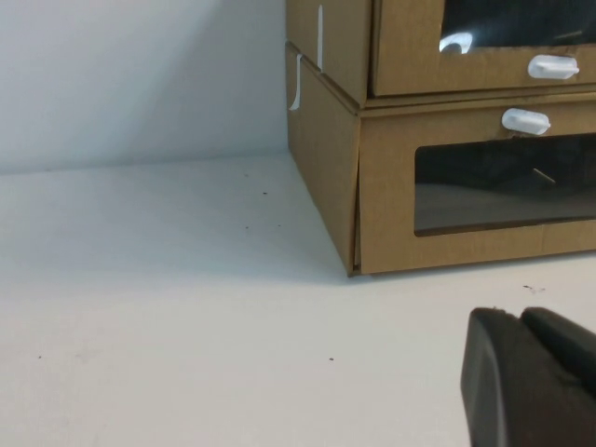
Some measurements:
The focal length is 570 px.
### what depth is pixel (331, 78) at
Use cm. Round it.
47cm

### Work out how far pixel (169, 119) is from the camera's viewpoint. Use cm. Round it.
69cm

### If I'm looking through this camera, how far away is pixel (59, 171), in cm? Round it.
70cm

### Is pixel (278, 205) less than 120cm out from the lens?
yes

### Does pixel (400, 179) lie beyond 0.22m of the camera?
yes

